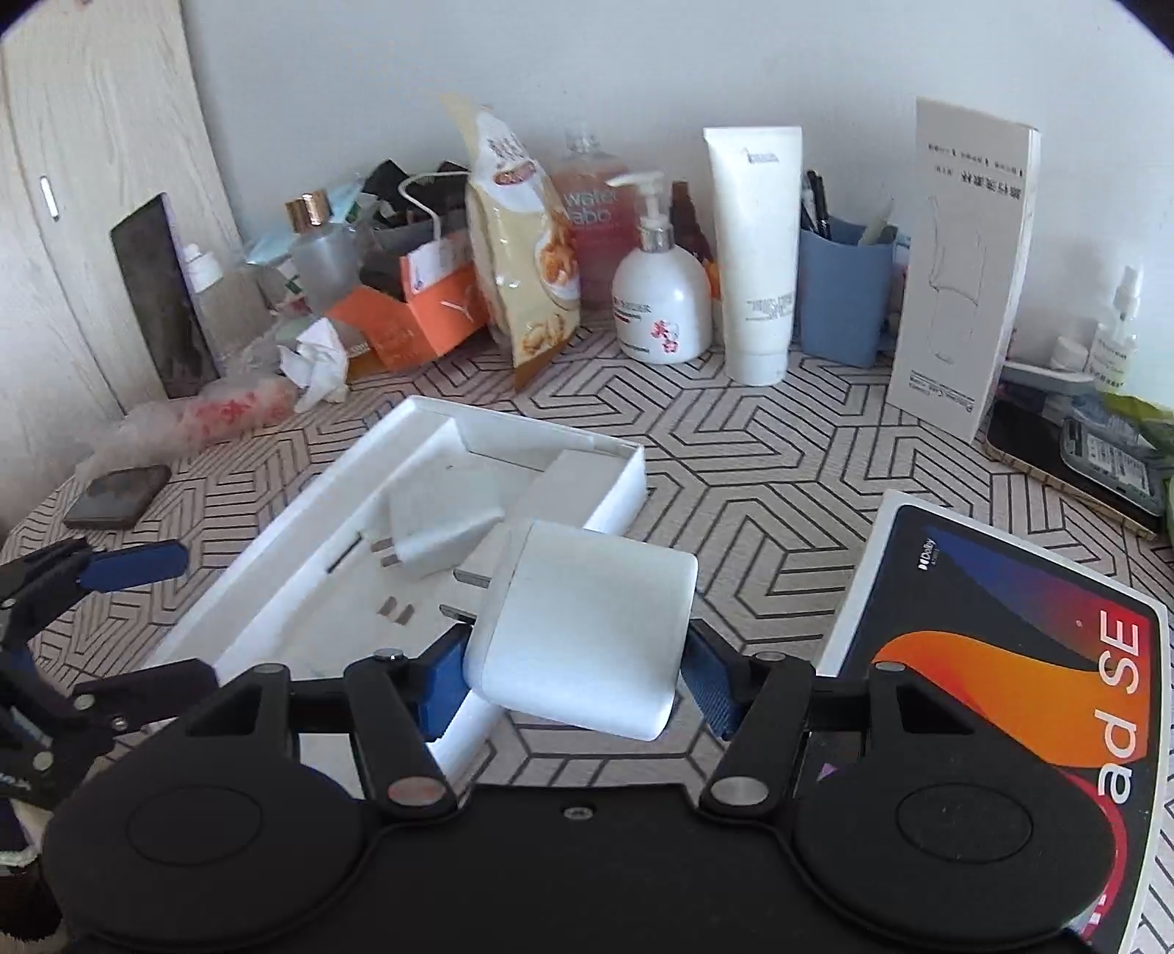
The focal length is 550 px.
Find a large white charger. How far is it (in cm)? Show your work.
Location: (587, 630)
Endpoints: (482, 605), (682, 650)
Size in pixels = sqrt((682 - 482)^2 + (650 - 605)^2) = 205 px
Real size ≈ 4.9 cm
Distance = focal length * real size / size in pixels = 550 * 4.9 / 205 = 13.1 cm
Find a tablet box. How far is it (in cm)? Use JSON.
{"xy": [1028, 660], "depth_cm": 15.2}
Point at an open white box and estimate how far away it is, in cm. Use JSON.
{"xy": [412, 434], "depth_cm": 33.5}
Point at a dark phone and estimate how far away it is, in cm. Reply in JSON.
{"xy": [118, 495], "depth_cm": 40.4}
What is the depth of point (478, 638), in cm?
12.7
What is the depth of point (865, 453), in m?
0.307
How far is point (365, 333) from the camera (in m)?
0.443
